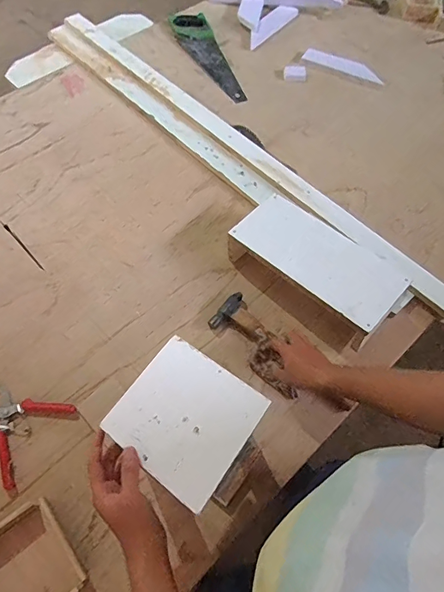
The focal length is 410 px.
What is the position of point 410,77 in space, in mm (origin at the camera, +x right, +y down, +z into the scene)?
(540, -627, 1160)

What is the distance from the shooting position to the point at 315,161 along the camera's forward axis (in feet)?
3.330

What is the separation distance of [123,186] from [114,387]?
19.39 inches

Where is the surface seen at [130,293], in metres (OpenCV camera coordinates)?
(-0.189, -0.005, 0.838)

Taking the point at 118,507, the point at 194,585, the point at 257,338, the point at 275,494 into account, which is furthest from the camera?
the point at 257,338

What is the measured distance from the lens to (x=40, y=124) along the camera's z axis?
1.063 m

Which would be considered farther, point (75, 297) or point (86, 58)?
point (86, 58)

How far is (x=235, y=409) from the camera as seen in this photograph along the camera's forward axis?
0.510m

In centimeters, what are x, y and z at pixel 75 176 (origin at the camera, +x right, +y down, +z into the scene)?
(-35.6, -29.1, 98.5)

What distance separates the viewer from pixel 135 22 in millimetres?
1295

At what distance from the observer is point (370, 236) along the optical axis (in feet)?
2.779

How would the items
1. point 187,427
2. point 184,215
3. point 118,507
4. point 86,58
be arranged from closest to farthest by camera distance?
point 118,507 < point 187,427 < point 184,215 < point 86,58

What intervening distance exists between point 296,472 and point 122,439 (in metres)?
0.337

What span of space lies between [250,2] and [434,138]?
769mm

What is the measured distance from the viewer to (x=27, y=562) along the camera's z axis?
0.596 metres

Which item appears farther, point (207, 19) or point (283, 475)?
point (207, 19)

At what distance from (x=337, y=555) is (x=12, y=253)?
83.7 cm

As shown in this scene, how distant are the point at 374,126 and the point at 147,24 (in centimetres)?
82.0

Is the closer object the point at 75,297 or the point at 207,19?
the point at 75,297

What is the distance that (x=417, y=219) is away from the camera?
96.9 centimetres

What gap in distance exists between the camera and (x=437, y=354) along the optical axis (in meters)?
0.795

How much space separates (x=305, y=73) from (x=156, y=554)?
121.4 centimetres

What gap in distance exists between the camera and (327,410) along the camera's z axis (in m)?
0.730
